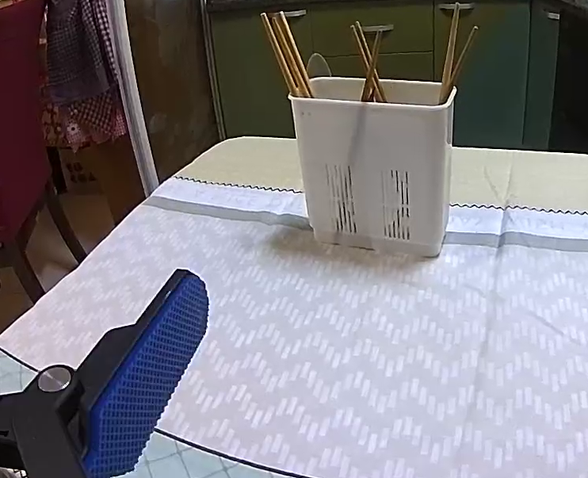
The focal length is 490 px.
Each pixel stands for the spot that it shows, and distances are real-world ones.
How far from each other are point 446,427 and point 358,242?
0.729 feet

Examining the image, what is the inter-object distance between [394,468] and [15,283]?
1.883 metres

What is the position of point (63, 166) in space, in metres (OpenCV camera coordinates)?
(-1.139, -0.296, 2.187)

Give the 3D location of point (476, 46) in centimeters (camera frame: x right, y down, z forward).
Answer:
(70.1, -74.3, 169.5)

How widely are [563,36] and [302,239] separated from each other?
1.363 meters

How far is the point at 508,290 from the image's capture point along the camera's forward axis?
402 mm

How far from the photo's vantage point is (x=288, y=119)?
1973mm

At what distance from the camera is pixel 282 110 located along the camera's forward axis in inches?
76.88

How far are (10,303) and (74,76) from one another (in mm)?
914

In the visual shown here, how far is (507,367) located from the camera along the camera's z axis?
0.337 meters

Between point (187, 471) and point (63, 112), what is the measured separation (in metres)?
1.369

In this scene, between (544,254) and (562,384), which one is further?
(544,254)

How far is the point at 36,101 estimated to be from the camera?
1.309 m

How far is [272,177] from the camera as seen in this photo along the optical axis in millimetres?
638

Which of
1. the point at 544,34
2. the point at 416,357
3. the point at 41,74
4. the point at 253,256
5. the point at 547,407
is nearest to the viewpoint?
the point at 547,407

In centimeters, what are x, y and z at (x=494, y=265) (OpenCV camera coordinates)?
(18.6, 3.0, 43.2)

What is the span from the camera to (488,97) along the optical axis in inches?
71.67

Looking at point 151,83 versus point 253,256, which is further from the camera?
point 151,83

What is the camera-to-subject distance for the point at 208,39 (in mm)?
1800

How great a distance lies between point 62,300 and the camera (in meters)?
0.475

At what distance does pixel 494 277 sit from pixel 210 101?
171.7cm

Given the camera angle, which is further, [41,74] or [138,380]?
[41,74]

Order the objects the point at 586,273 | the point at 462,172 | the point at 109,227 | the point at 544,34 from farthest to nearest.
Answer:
the point at 109,227
the point at 544,34
the point at 462,172
the point at 586,273
